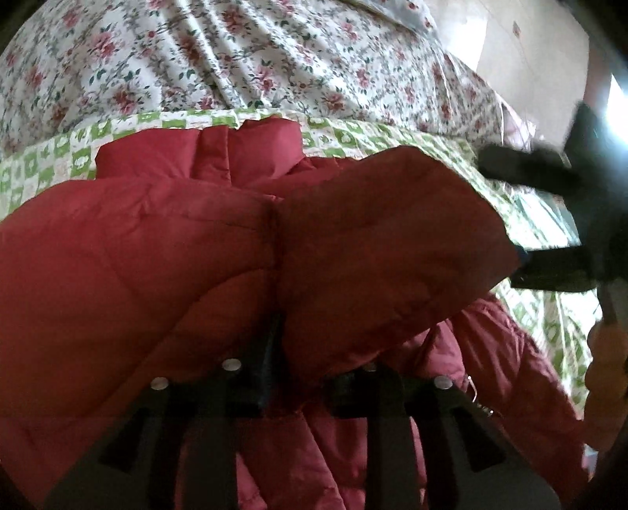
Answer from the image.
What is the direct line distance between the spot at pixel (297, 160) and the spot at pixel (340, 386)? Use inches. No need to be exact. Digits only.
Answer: 10
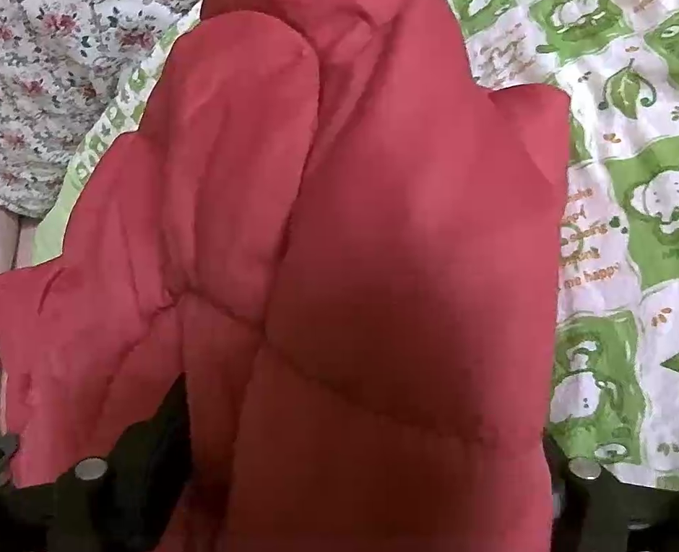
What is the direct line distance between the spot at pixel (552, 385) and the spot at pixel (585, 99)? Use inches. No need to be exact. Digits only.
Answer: 4
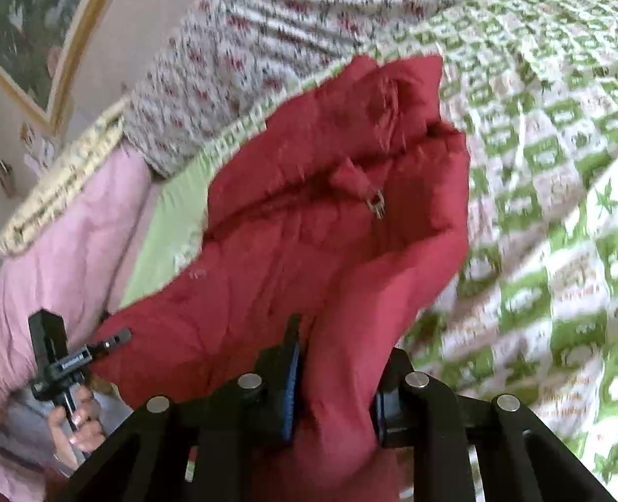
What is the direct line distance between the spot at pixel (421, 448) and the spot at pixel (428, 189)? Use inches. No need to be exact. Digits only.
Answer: 7
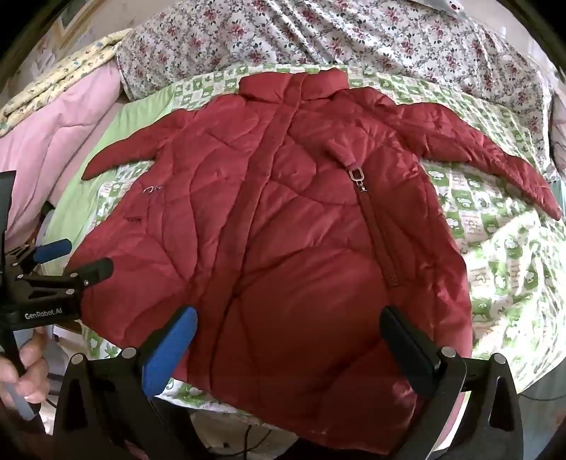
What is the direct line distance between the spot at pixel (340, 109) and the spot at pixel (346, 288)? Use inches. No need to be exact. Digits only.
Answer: 14
